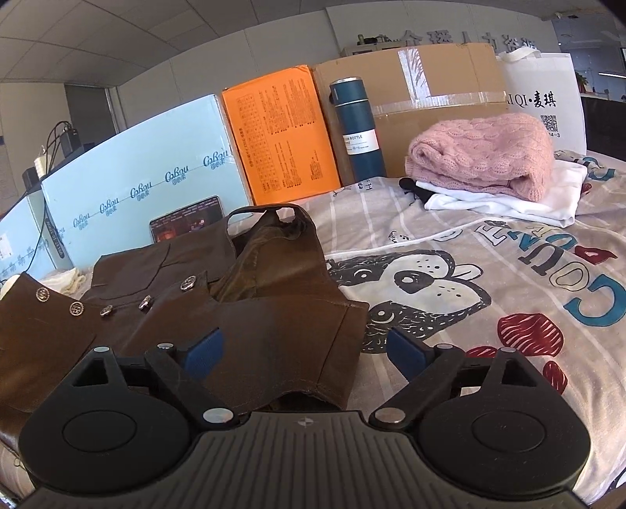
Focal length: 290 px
Q1. Of the orange box at pixel (x=282, y=140) and the blue bottle at pixel (x=358, y=129), is the latter farther from the camera?
Options: No | Yes
A1. No

Q2. I need to know which is nearer the camera, the point at (x=254, y=150) or the printed bed sheet at pixel (x=489, y=281).
Options: the printed bed sheet at pixel (x=489, y=281) | the point at (x=254, y=150)
A2. the printed bed sheet at pixel (x=489, y=281)

Q3. How far is the cardboard box at pixel (x=430, y=85) from where the picture was taken?
Options: 82.7 cm | 47.9 cm | 27.7 cm | 16.0 cm
A3. 47.9 cm

Q4. How far is the printed bed sheet at pixel (x=489, y=281) located from the blue bottle at pixel (x=358, y=129)?
Options: 174.5 cm | 38.9 cm | 82.4 cm
A4. 38.9 cm

